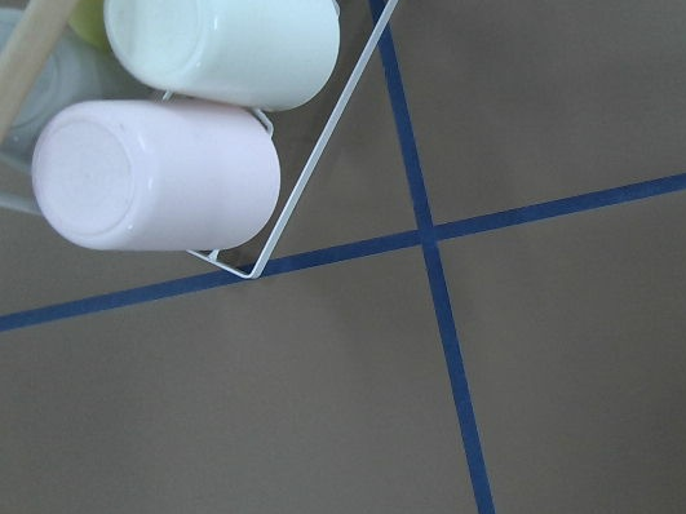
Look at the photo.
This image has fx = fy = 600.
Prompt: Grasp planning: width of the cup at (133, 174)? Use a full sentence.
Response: The cup at (133, 174) is roughly 6.1 centimeters across.

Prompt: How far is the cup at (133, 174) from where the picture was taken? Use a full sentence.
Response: The camera sees the cup at (133, 174) at a depth of 23.0 centimeters.

